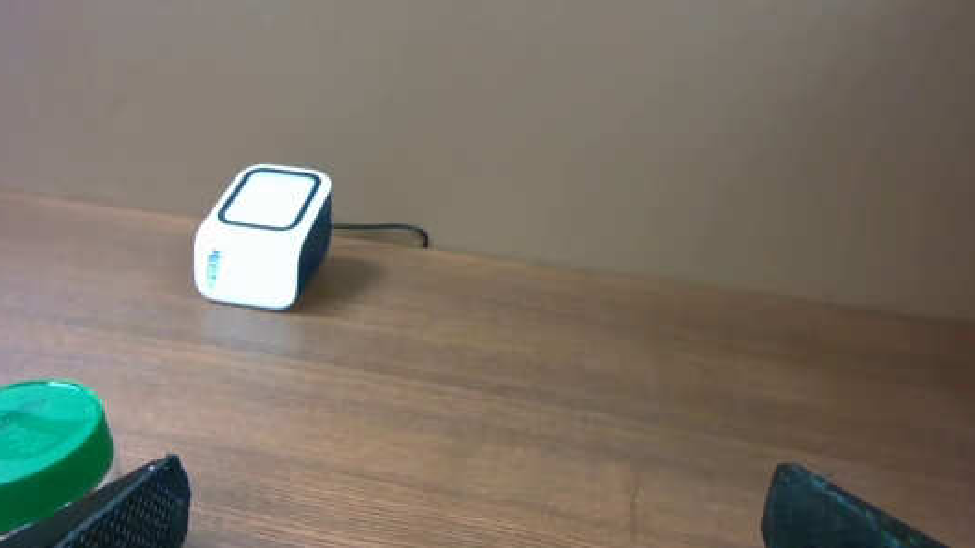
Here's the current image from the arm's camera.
Query: In this image, how far are the gripper's fingertips from the jar at column 12, row 454, in centimeters? Tell me briefly.
Result: The gap is 22.0 centimeters.
